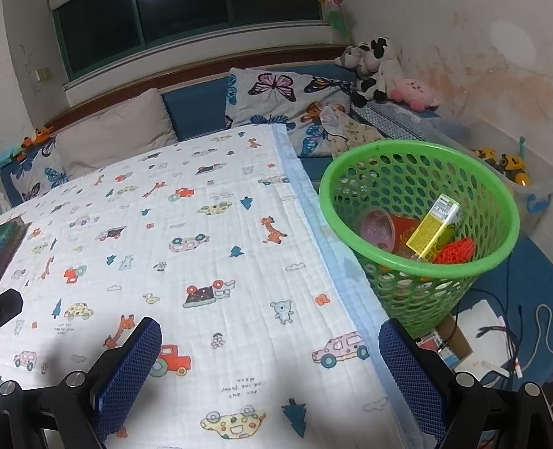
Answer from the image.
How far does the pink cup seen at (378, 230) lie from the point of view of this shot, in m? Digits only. 0.41
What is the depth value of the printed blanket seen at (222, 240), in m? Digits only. 0.33
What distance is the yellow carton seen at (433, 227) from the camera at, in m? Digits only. 0.36
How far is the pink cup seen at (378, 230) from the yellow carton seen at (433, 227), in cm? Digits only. 9
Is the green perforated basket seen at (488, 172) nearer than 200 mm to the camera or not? no
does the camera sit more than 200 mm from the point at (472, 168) yes
